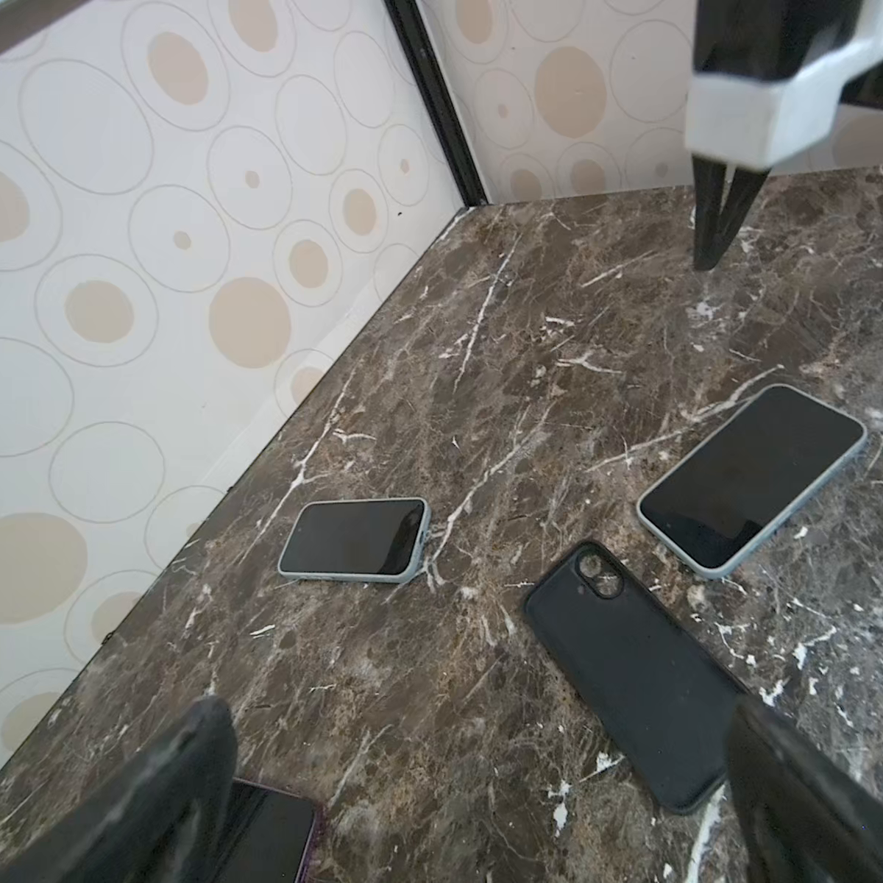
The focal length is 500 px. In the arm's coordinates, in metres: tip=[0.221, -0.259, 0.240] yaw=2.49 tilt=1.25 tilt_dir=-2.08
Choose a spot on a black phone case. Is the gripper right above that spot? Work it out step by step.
Black phone case: at (660, 694)
Spot straight below the gripper: (657, 856)
Gap right in the image ≈ 0.020 m
Gap up in the image ≈ 0.069 m
Image right, in the arm's axes = (cos(yaw), sin(yaw)) = (cos(2.49), sin(2.49)) = (-0.795, 0.606)
Image up, in the arm's axes = (-sin(yaw), cos(yaw)) = (-0.606, -0.795)
Move = gap right · image right + gap up · image up = 0.020 · (-0.795, 0.606) + 0.069 · (-0.606, -0.795) = (-0.058, -0.043) m
Target = tip + move = (0.221, -0.259) + (-0.058, -0.043) = (0.163, -0.302) m
Length of the move = √((-0.058)² + (-0.043)²) = 0.072 m
Lined up (within 0.02 m)? 0.072 ≥ 0.02, so no
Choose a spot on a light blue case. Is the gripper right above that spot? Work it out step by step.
Light blue case: at (704, 572)
Spot straight below the gripper: (657, 856)
Gap right in the image ≈ 0.064 m
Gap up in the image ≈ 0.129 m
Image right, in the arm's axes = (cos(yaw), sin(yaw)) = (cos(2.49), sin(2.49)) = (-0.795, 0.606)
Image up, in the arm's axes = (-sin(yaw), cos(yaw)) = (-0.606, -0.795)
Move = gap right · image right + gap up · image up = 0.064 · (-0.795, 0.606) + 0.129 · (-0.606, -0.795) = (-0.129, -0.064) m
Target = tip + move = (0.221, -0.259) + (-0.129, -0.064) = (0.092, -0.323) m
Length of the move = √((-0.129)² + (-0.064)²) = 0.144 m
Lined up (within 0.02 m)? 0.144 ≥ 0.02, so no
